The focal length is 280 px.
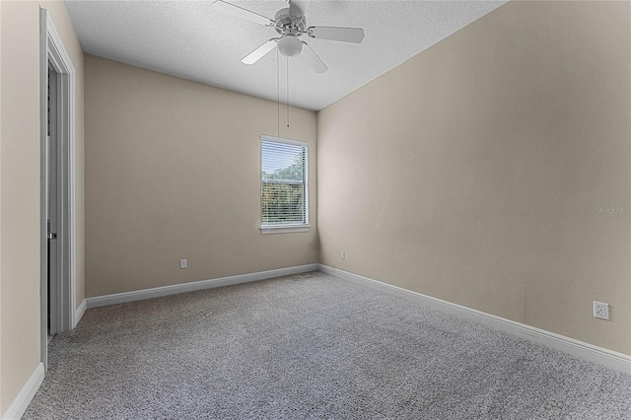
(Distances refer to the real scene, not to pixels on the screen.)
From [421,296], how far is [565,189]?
1.70 m

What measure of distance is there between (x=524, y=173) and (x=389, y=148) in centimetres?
155

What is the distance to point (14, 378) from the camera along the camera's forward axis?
140 centimetres

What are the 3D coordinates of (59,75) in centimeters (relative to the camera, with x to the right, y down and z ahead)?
(-222, -117, 240)

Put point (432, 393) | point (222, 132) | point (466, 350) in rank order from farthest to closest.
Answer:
point (222, 132) → point (466, 350) → point (432, 393)

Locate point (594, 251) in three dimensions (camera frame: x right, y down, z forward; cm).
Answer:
(195, 29, 194)

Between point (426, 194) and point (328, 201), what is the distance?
1.86 metres

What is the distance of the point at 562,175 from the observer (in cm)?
208

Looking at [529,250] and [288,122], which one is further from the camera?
[288,122]

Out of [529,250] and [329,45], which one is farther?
[329,45]

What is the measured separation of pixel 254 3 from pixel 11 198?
219 centimetres

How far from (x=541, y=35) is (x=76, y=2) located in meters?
3.82

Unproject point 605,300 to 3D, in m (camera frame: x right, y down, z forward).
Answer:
(1.99, 0.62, 1.89)

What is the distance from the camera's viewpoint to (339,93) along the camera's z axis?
4.15m

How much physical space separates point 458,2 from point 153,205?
3.83m

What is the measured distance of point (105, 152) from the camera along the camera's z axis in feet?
10.3

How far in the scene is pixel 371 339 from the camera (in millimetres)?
2299

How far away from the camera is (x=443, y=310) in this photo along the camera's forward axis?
292 centimetres

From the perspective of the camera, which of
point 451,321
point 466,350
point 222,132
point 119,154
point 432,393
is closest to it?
point 432,393

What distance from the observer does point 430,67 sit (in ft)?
9.94

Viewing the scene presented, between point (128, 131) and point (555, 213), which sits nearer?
point (555, 213)

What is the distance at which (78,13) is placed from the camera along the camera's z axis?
2.45 meters

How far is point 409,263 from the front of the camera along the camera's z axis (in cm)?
331
